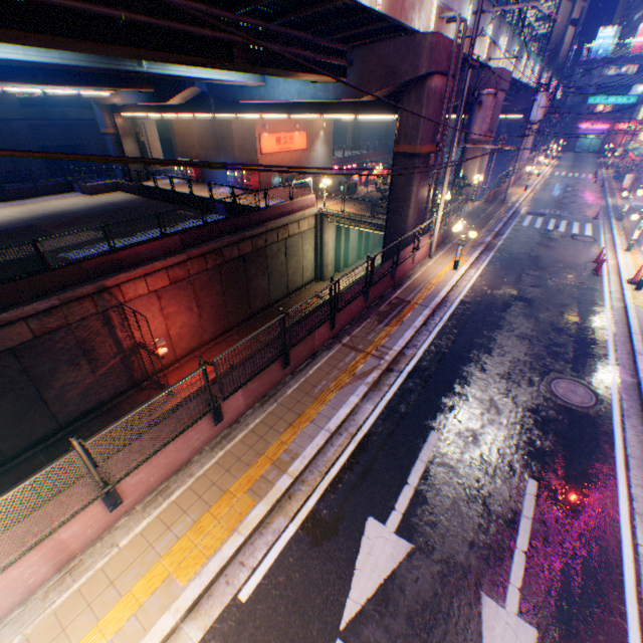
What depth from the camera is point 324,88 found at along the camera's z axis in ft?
54.6

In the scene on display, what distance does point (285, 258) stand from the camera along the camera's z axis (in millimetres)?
24203

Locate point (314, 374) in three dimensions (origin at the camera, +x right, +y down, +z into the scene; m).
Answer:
(-0.19, 1.54, 9.41)

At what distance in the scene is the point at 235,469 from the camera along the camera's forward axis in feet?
22.5

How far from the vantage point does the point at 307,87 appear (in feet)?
56.2

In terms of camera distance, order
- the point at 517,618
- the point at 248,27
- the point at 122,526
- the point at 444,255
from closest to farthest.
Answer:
the point at 517,618 < the point at 122,526 < the point at 248,27 < the point at 444,255

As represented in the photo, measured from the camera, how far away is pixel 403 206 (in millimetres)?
17625

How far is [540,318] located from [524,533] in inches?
350

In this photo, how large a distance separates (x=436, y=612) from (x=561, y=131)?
310ft

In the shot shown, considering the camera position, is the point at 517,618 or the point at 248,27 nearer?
the point at 517,618

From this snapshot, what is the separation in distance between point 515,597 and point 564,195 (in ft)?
124

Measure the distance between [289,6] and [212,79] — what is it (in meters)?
7.03

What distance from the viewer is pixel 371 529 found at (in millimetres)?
6074

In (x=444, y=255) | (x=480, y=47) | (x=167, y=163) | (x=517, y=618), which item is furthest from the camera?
(x=480, y=47)

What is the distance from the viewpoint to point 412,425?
26.7ft

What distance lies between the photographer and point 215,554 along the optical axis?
5547 mm

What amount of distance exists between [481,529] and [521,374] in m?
5.32

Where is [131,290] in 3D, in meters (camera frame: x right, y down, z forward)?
(-9.11, -1.47, 15.39)

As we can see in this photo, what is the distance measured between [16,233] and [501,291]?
27.6m

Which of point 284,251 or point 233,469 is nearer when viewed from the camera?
point 233,469

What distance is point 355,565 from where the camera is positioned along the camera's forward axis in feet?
18.4

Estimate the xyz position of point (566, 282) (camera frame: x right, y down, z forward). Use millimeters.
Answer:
(11515, -1821, 15133)

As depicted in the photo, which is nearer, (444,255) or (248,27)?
(248,27)
